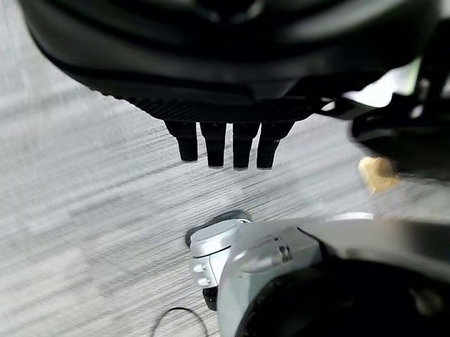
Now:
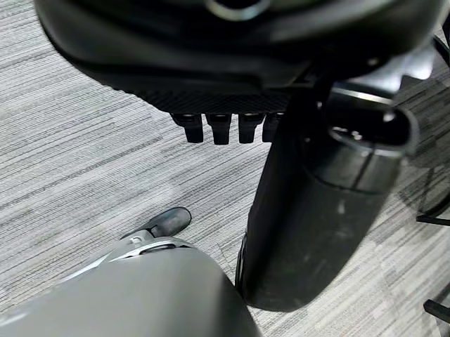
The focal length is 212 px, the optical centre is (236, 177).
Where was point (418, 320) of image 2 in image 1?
out of view
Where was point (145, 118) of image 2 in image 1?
hidden
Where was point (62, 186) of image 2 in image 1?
[152, 178]
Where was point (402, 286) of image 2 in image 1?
out of view
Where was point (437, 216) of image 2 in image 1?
out of view
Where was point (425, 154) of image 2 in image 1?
out of view
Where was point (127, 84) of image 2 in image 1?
on the gripper
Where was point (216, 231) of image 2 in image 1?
hidden
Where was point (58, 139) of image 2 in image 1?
[152, 138]
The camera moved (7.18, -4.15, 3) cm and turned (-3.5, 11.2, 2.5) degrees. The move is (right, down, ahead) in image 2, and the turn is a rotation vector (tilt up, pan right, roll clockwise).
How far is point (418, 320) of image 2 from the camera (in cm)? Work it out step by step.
Same point in image 1: out of view, so can't triangulate
Depth ≈ 81.6 cm
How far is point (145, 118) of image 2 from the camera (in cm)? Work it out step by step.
Same point in image 1: hidden, so can't triangulate
Depth ≈ 56.3 cm
